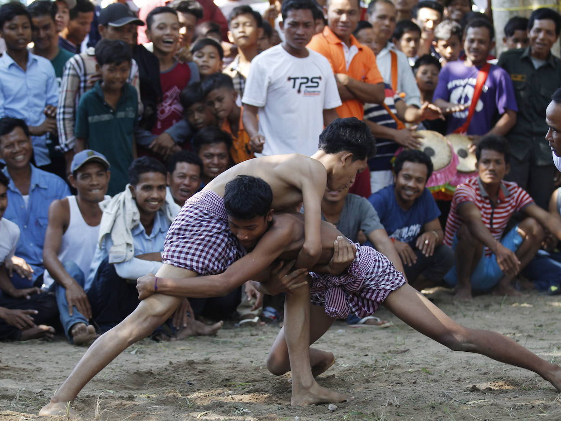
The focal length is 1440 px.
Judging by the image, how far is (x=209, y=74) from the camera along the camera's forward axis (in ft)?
46.0

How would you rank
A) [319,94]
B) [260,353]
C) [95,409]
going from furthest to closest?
[319,94]
[260,353]
[95,409]

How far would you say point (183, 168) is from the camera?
1196 centimetres

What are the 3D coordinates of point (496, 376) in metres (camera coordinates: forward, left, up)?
(8.56, -1.29, -0.99)

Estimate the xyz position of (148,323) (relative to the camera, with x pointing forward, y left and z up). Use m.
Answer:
(7.27, 0.67, -0.57)

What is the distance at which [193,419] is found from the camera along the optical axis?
262 inches

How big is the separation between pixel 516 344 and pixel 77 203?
482cm

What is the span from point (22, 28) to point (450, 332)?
6.44 metres

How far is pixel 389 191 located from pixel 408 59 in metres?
3.68

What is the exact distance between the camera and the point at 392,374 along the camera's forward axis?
28.9 feet

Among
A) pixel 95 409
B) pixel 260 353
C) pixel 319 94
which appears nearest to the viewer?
pixel 95 409

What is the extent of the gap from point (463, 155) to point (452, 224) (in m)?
0.78

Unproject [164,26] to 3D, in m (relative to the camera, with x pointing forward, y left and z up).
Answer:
(13.24, 1.07, 1.69)

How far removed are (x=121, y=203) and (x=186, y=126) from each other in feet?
7.35

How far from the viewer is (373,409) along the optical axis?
730 cm

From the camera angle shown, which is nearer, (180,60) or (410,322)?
(410,322)

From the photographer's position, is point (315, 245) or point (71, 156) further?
point (71, 156)

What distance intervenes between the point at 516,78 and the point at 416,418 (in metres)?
8.50

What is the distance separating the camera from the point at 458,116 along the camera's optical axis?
14.7 metres

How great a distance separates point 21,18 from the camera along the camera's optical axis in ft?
41.6

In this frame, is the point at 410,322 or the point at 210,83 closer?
the point at 410,322

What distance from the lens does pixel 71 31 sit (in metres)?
14.9

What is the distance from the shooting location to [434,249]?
1286 cm
